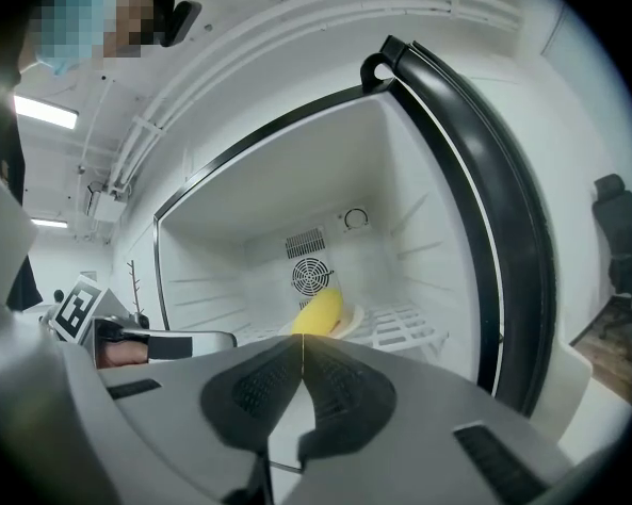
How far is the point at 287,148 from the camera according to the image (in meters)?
0.16

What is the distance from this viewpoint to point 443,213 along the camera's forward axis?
0.10 m

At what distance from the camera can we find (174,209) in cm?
19.1

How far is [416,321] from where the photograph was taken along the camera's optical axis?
176 millimetres

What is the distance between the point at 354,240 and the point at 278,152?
216 millimetres

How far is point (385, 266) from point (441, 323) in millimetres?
171

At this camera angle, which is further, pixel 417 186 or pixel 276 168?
pixel 276 168

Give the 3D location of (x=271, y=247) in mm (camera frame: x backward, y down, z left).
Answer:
(-372, -12, 106)

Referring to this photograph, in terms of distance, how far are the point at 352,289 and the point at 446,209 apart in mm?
242

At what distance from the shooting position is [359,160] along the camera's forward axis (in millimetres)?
200

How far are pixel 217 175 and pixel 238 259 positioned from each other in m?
0.25

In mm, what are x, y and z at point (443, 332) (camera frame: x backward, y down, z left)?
(-128, 79, -129)

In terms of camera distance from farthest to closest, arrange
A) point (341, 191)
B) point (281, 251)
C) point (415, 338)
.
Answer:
1. point (281, 251)
2. point (341, 191)
3. point (415, 338)

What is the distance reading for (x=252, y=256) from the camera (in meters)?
0.39

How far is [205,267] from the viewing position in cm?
28.1

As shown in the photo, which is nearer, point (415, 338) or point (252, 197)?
point (415, 338)

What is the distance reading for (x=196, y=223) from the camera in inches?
9.71
